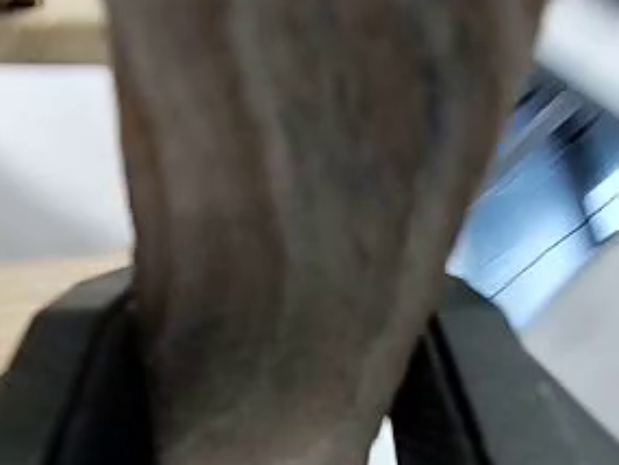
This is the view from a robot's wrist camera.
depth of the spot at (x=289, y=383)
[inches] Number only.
2.8
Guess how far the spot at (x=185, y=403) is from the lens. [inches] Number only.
3.0
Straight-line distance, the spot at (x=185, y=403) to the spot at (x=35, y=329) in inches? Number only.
0.8
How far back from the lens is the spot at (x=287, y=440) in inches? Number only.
3.1
